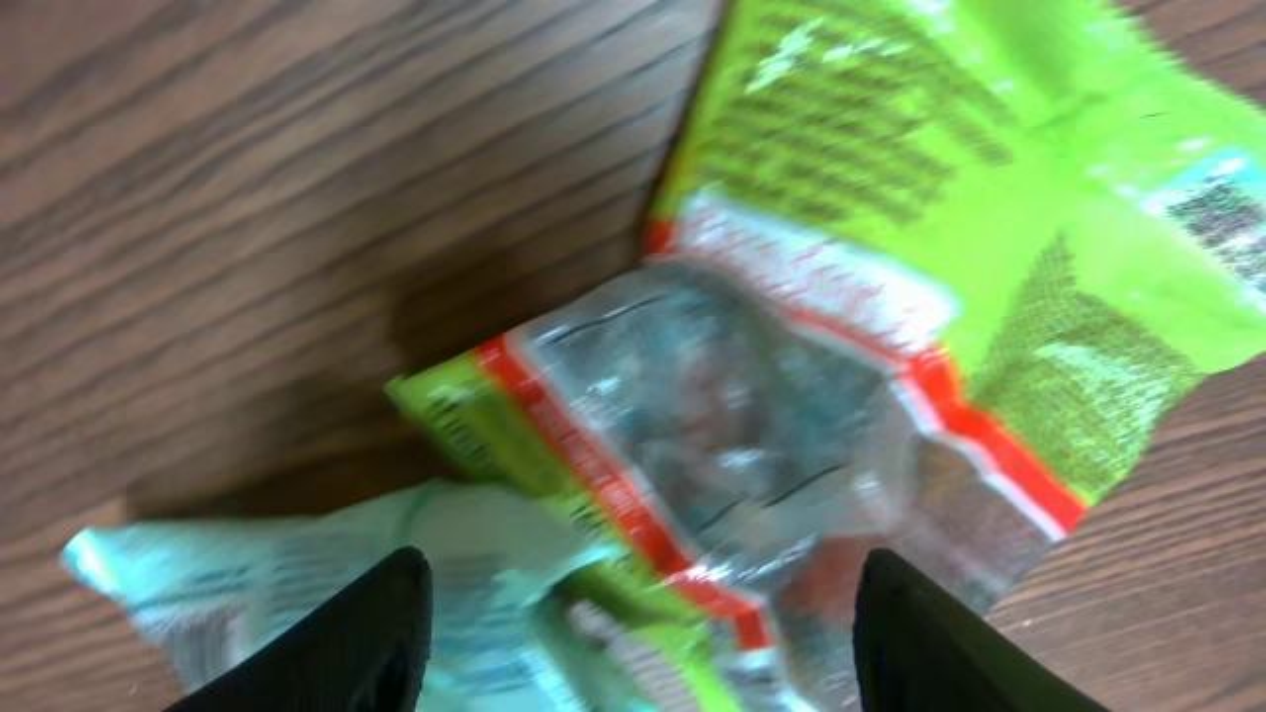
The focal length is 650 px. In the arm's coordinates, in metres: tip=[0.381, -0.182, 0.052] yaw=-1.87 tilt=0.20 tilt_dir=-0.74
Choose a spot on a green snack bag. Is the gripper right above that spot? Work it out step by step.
Green snack bag: pixel (946, 285)
Spot straight below the gripper: (615, 476)
Offset right in the picture ≈ 0.056 m
Offset up in the picture ≈ 0.041 m
Picture right, in the arm's axes = (cos(yaw), sin(yaw)) = (cos(-1.87), sin(-1.87)) = (-0.295, -0.956)
Picture up, in the arm's axes = (-sin(yaw), cos(yaw)) = (0.956, -0.295)
Move = offset right * picture right + offset up * picture up = 0.056 * (-0.295, -0.956) + 0.041 * (0.956, -0.295) = (0.023, -0.066) m
Goal = tip + move = (0.381, -0.182) + (0.023, -0.066) = (0.404, -0.248) m
Length of the move = sqrt(0.023^2 + (-0.066)^2) = 0.070 m
Lined up (within 0.02 m)? 0.070 >= 0.02, so no
